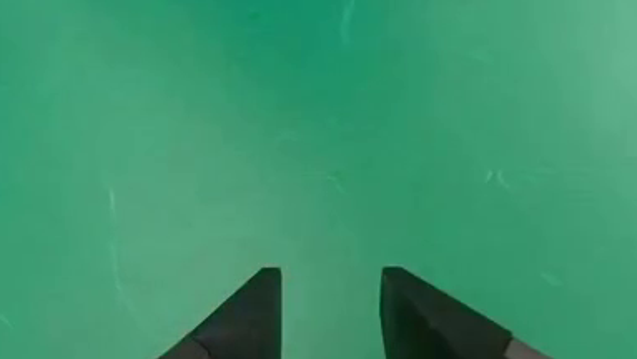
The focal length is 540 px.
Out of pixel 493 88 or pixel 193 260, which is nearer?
pixel 193 260

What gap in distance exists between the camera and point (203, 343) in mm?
69

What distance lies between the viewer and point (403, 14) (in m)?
0.244

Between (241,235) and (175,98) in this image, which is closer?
(241,235)

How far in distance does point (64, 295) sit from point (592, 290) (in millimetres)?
187

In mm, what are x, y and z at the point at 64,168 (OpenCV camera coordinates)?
(-107, -5, 219)

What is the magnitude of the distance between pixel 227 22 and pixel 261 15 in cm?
1.6

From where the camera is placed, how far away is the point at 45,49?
249 millimetres

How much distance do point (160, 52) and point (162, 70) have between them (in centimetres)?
1.1

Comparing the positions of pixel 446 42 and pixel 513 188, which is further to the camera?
pixel 446 42

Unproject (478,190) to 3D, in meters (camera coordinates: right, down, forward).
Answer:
(0.059, 0.004, 0.204)

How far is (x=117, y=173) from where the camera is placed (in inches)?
8.52

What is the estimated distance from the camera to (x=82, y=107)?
23.3 centimetres

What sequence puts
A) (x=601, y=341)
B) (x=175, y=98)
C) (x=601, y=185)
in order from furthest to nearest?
(x=175, y=98) > (x=601, y=185) > (x=601, y=341)

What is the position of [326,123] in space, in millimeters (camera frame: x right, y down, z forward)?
(3, -23, 221)

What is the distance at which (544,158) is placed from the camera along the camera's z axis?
20.8cm

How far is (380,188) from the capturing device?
0.207 meters

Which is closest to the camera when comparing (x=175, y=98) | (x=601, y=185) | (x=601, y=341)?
(x=601, y=341)

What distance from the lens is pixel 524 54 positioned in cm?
23.1

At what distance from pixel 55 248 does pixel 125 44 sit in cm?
10.1

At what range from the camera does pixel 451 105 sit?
221mm

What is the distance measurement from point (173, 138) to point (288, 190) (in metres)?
0.055

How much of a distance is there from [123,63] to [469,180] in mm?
159
